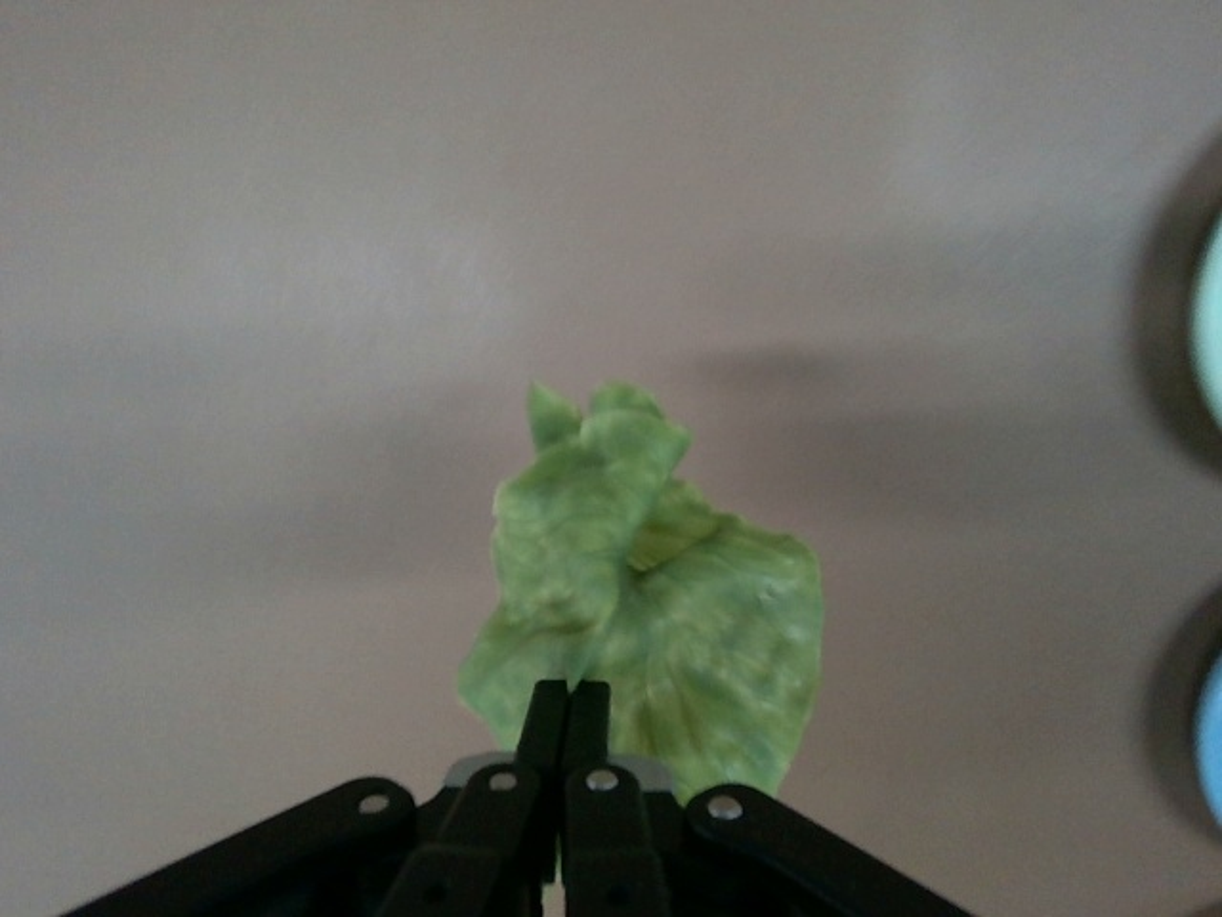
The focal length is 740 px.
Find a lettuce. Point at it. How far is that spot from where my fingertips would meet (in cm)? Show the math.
Where the fingertips would meet: pixel (570, 746), depth ≈ 16.4 cm
Lettuce: pixel (642, 591), depth ≈ 16.6 cm
Forward = object depth - fingertip depth = 16.6 - 16.4 = 0.2 cm
Right of the fingertips ≈ 1.6 cm
Down from the fingertips ≈ -3.4 cm
Straight-line distance = sqrt(forward^2 + right^2 + down^2) = sqrt(0.2^2 + 1.6^2 + (-3.4)^2) = 3.8 cm
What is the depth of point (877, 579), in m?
0.38
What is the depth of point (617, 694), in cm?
15.8
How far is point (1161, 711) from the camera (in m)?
0.39
